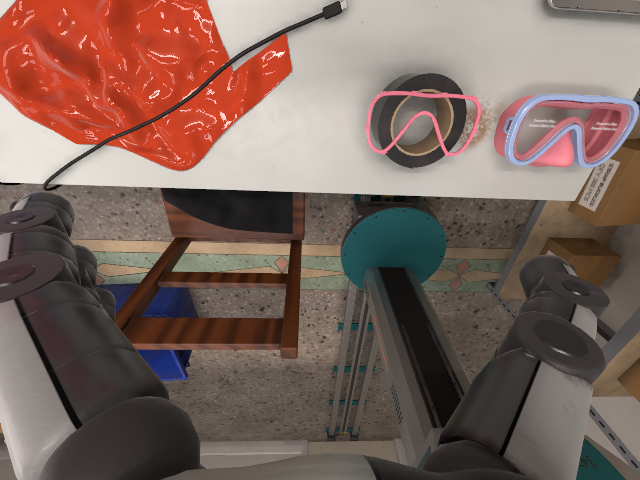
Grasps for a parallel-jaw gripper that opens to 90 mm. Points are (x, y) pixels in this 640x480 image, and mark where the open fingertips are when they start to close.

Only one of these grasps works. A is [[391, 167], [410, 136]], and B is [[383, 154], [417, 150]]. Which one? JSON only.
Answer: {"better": "A", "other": "too_narrow"}

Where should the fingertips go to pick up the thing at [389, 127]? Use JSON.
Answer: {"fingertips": [[412, 64], [415, 124]]}

